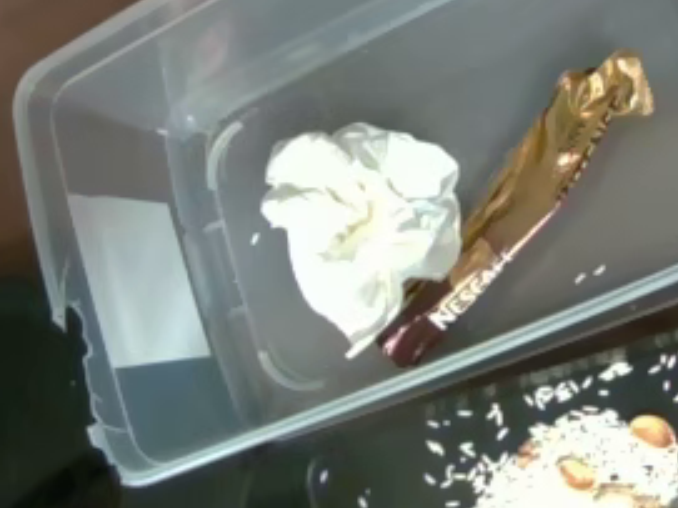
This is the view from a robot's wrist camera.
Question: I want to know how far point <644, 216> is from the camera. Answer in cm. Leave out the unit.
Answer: 34.5

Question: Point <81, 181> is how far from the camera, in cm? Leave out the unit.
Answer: 38.2

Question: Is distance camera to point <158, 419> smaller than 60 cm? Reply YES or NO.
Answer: YES

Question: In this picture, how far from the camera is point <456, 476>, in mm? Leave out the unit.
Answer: 382

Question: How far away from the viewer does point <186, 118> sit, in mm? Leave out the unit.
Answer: 445

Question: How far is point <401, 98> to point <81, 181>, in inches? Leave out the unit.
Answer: 5.9

